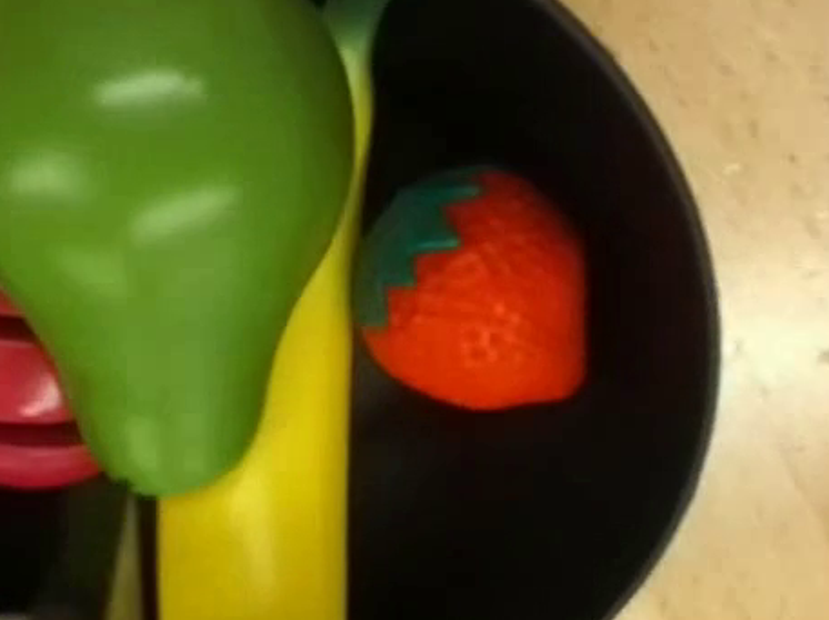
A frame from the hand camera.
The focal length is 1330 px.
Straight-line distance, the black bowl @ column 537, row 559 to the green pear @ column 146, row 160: 5 inches.
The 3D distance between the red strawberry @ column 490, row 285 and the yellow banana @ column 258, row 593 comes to 3 inches.
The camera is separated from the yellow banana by 10 inches.
